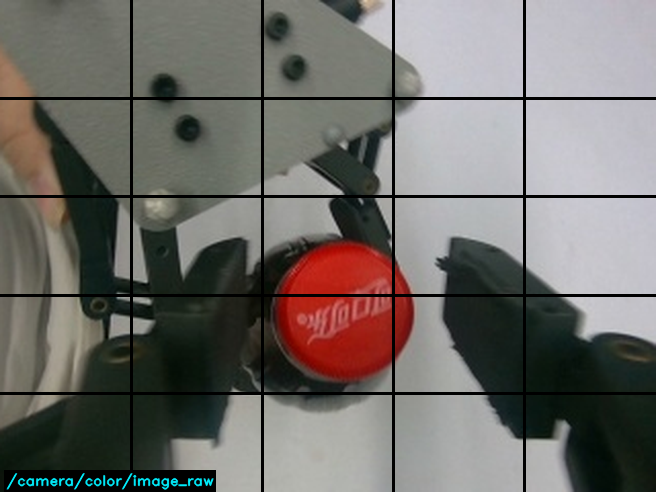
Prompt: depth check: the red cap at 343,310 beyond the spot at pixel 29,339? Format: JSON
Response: {"estimate": false}

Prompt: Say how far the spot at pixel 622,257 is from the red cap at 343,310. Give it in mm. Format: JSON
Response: {"estimate_mm": 293}

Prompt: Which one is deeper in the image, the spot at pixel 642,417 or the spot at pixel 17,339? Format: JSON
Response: {"estimate": "spot at pixel 17,339"}

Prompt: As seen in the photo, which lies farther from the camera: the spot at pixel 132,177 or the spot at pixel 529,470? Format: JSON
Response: {"estimate": "spot at pixel 529,470"}

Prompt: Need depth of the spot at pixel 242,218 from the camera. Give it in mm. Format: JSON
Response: {"estimate_mm": 301}

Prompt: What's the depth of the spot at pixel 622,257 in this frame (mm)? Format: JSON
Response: {"estimate_mm": 318}

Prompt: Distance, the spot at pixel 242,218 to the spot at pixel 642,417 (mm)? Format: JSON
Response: {"estimate_mm": 267}

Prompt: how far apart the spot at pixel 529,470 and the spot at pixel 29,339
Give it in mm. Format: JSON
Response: {"estimate_mm": 336}

